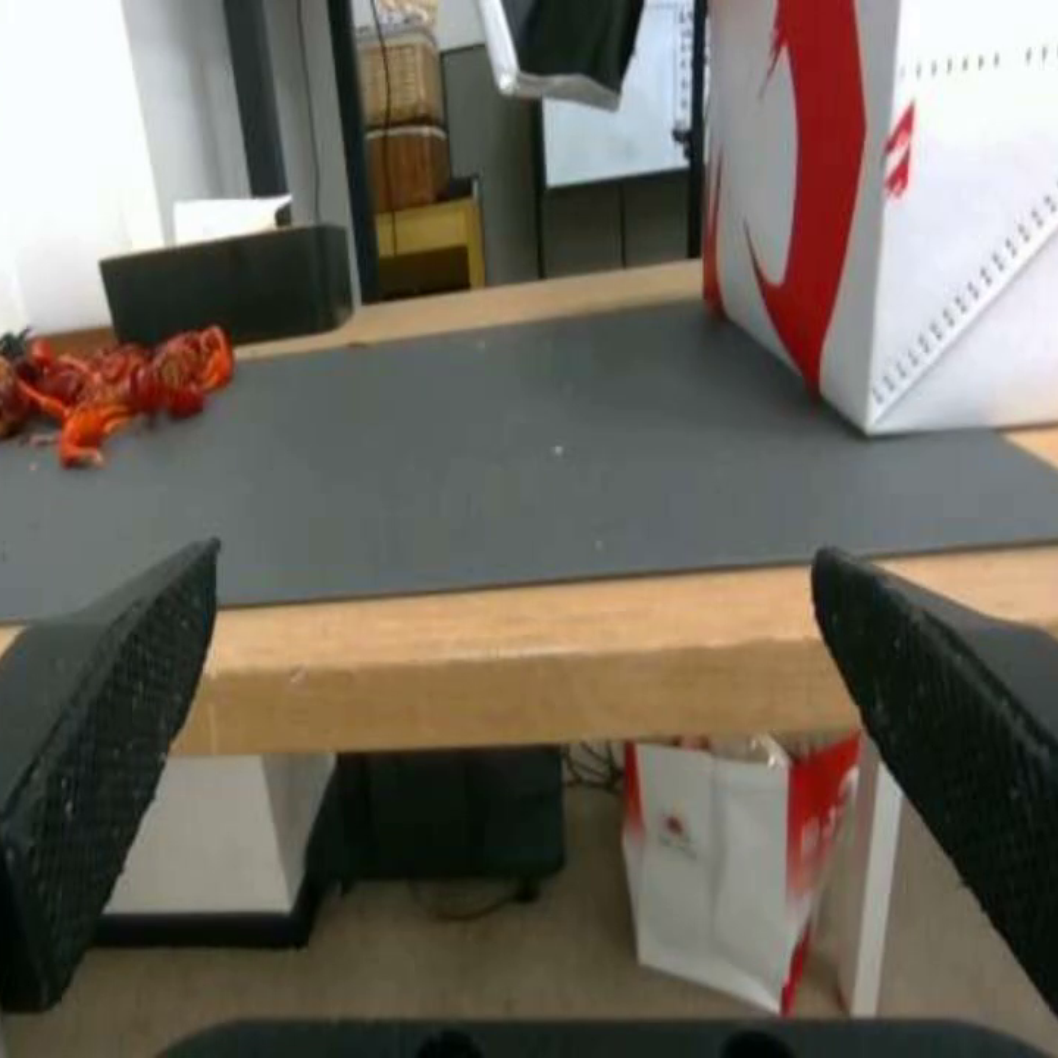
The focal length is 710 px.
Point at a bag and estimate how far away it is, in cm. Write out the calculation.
Location: (731, 828)
Opposite edges: (627, 869), (824, 873)
Span in pixels = √((824 − 627)² + (873 − 869)²) = 197 px
True span ≈ 25.0 cm
Depth = focal length × true span / span in pixels = 710 × 25.0 / 197 = 90.1 cm
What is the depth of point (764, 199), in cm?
34.7
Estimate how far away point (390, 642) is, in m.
0.203
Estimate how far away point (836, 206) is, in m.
0.280
